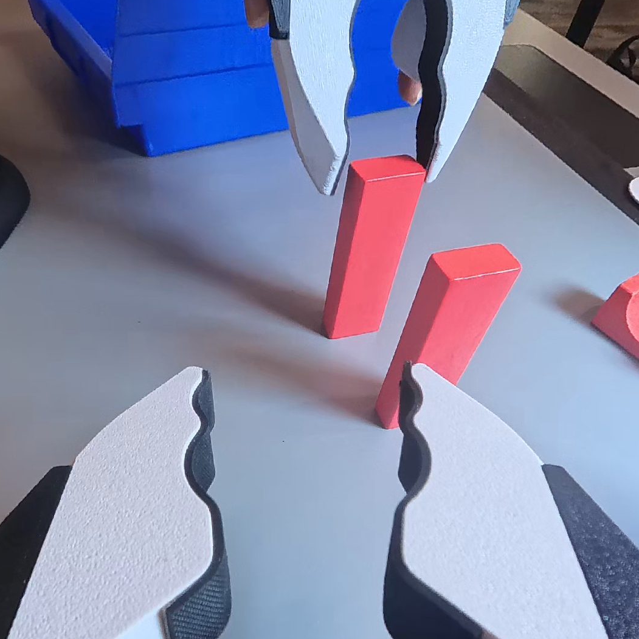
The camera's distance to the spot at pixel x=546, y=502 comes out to three inches.
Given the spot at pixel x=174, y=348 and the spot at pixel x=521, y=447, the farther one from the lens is the spot at pixel x=174, y=348.
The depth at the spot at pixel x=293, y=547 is seven inches.
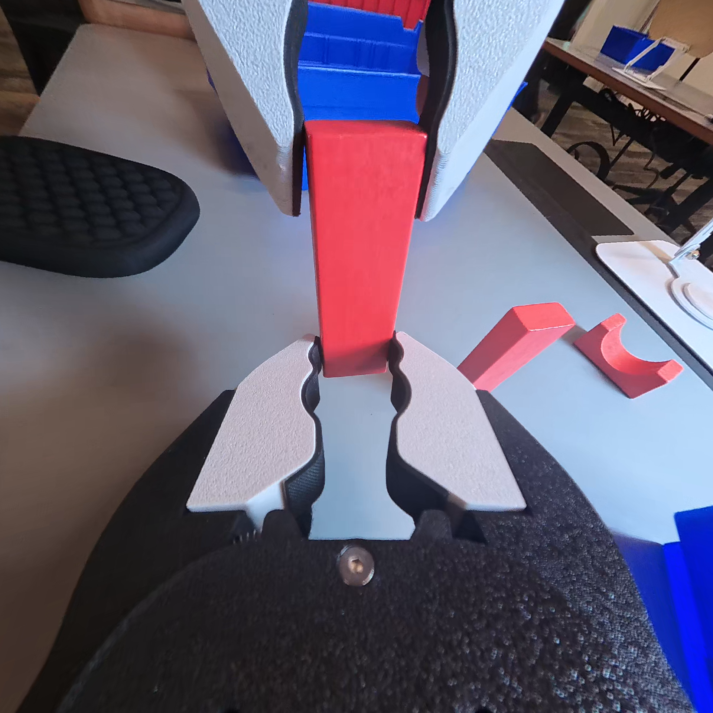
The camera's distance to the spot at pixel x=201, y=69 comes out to seventeen inches.
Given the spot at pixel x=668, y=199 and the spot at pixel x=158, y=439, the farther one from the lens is the spot at pixel x=668, y=199.
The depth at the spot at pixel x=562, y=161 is twenty inches.
